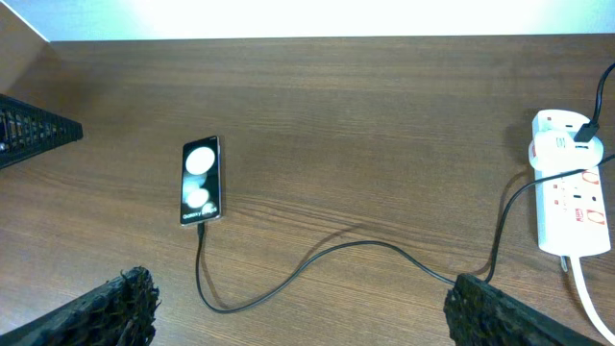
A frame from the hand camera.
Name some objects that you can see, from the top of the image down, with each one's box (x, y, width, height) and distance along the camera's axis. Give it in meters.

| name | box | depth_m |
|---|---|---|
| black charging cable | [574, 62, 41, 80] | 0.366 |
| black mesh basket | [0, 94, 83, 75] | 0.265 |
| white power strip | [529, 110, 86, 235] | 0.374 |
| black smartphone | [180, 136, 42, 90] | 0.523 |

